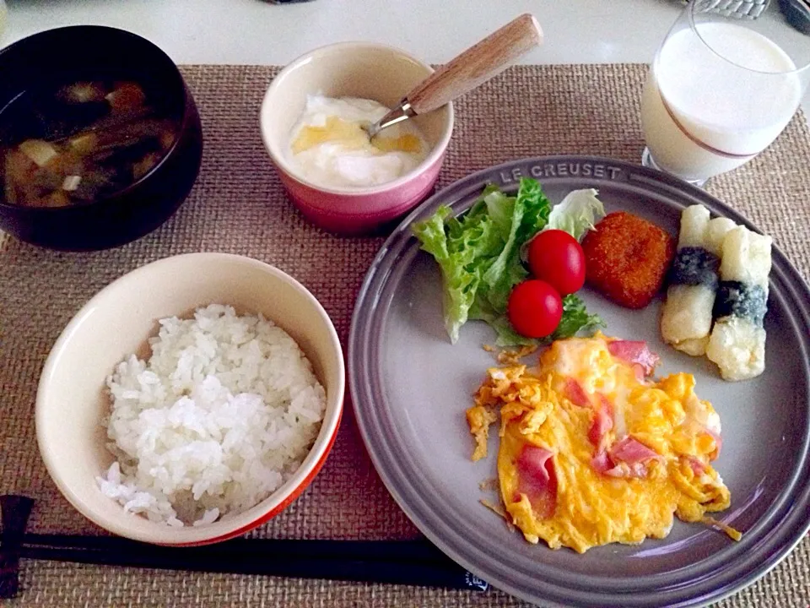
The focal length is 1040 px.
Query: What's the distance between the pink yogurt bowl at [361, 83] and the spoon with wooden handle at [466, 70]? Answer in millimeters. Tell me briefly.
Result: About 67 millimetres, straight-line.
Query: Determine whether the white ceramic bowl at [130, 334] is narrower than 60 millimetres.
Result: No
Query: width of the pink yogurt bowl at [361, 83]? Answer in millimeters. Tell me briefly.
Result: 87 millimetres
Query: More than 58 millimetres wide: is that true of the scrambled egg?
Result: Yes
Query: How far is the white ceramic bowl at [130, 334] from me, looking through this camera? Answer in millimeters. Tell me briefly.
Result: Maybe 429 millimetres.
